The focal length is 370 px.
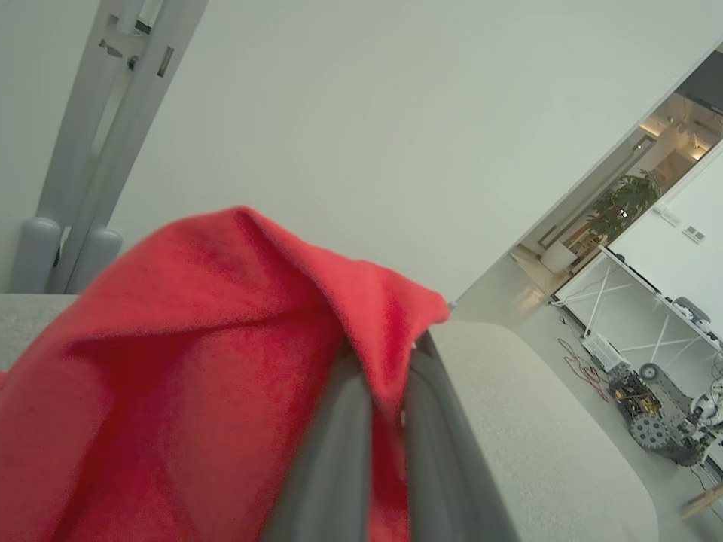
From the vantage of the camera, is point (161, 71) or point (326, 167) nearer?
point (161, 71)

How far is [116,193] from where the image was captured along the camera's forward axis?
49.5 cm

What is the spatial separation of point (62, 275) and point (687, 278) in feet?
12.521

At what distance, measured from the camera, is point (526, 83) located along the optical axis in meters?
0.625

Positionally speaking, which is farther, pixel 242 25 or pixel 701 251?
pixel 701 251

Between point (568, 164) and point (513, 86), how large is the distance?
14.54 inches

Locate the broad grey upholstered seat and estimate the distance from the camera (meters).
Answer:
(541, 421), 0.561 meters

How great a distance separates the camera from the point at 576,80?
2.203 feet

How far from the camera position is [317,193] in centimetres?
63.4

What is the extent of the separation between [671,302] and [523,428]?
10.691ft

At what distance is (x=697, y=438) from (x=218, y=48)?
125.26 inches

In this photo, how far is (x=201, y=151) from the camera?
50.5 cm

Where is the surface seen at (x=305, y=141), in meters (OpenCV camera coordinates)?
(-0.083, -0.193, 0.551)

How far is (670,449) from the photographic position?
7.294ft

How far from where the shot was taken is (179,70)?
0.427 metres

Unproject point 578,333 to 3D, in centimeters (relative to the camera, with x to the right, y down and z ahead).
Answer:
(196.0, 56.4, 325.4)

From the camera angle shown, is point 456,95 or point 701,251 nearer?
point 456,95

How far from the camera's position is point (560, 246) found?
3.937 meters

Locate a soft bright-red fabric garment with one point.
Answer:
(194,376)
